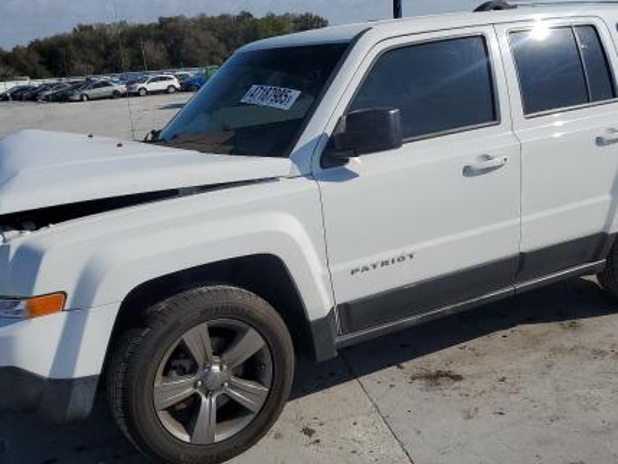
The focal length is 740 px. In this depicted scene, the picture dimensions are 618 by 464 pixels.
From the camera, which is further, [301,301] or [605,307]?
[605,307]

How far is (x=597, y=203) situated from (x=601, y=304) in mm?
966

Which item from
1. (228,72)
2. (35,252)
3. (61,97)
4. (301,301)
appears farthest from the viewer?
(61,97)

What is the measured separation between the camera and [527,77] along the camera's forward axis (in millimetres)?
4054

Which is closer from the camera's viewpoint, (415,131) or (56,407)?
(56,407)

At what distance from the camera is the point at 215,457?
3.31 metres

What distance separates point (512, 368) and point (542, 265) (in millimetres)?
614

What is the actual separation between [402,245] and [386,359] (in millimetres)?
977

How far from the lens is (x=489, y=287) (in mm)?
4043

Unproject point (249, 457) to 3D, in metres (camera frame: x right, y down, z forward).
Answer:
(-0.27, 1.05, 3.42)

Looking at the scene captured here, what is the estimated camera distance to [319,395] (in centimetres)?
397

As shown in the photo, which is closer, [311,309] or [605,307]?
[311,309]

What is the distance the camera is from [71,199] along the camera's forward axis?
302 cm

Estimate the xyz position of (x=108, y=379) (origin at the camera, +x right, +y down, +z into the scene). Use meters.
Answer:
(-0.83, 0.62, 3.10)

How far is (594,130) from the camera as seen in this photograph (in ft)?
13.8

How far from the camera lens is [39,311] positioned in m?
2.88

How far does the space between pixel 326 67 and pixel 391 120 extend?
588 millimetres

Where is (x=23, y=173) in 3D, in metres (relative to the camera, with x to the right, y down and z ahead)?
(-1.22, -0.25, 3.22)

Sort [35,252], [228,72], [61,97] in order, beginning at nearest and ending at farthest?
[35,252] < [228,72] < [61,97]

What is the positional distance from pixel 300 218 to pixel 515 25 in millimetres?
1758

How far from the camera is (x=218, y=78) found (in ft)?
14.9

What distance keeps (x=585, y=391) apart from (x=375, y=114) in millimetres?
1834

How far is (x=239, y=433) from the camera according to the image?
336cm
